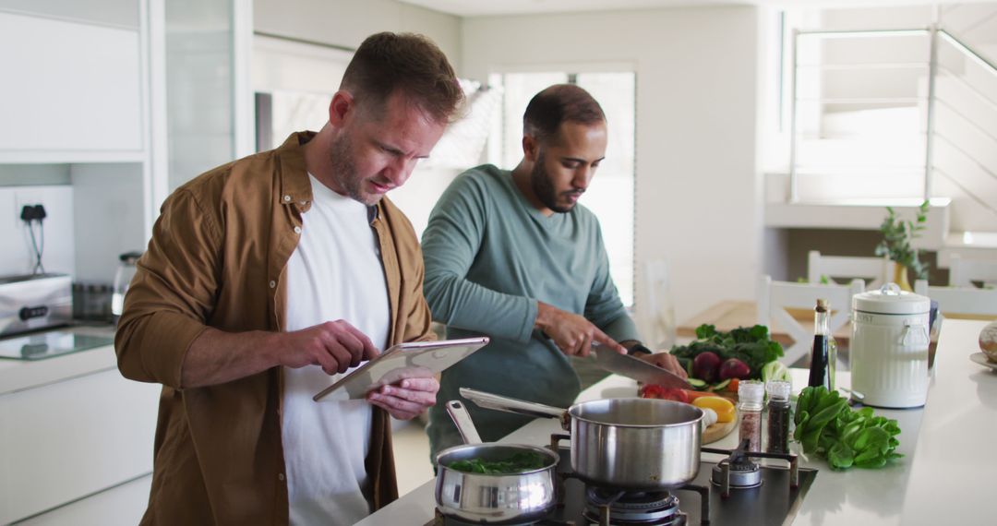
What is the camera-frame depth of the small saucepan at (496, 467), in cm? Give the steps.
Edge pixels: (434, 461), (559, 461)
Actual size parallel to the image plane ≈ 14.9 cm
Size in pixels = 559 − 434 = 125 px
Focal length ≈ 1020 px
Distance = focal length × actual size ÷ size in pixels = 1020 × 14.9 ÷ 125 = 121.6 cm
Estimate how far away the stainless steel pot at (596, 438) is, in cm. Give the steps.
Edge pixels: (463, 398), (703, 411)
Actual size parallel to the image plane ≈ 30.7 cm
Size in pixels = √((703 − 463)² + (411 − 398)²) = 240 px
Distance = focal length × actual size ÷ size in pixels = 1020 × 30.7 ÷ 240 = 130.5 cm
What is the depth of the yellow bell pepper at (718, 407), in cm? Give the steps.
Edge pixels: (699, 396), (732, 421)
Actual size parallel to the image plane ≈ 7.8 cm
Size in pixels = √((732 − 699)² + (421 − 396)²) = 41 px
Distance = focal length × actual size ÷ size in pixels = 1020 × 7.8 ÷ 41 = 194.0 cm
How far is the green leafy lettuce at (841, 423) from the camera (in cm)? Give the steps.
Edge pixels: (795, 405), (901, 456)
Actual size parallel to the image plane ≈ 19.1 cm
Size in pixels = √((901 − 795)² + (456 − 405)²) = 118 px
Distance = focal length × actual size ÷ size in pixels = 1020 × 19.1 ÷ 118 = 165.1 cm
